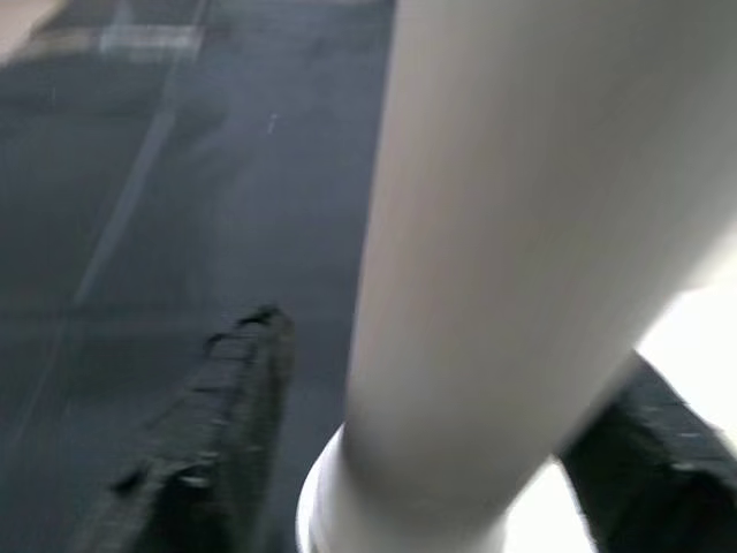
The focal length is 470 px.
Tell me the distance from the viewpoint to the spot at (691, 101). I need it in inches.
Approx. 1.6 inches
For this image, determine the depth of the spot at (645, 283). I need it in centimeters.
Approx. 5.0 centimeters
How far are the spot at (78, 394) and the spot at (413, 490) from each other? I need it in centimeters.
Approx. 16.6 centimeters
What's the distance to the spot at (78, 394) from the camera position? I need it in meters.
Approx. 0.184 meters
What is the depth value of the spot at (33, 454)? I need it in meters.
Approx. 0.166 meters
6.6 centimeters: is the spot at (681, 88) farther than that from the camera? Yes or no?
No
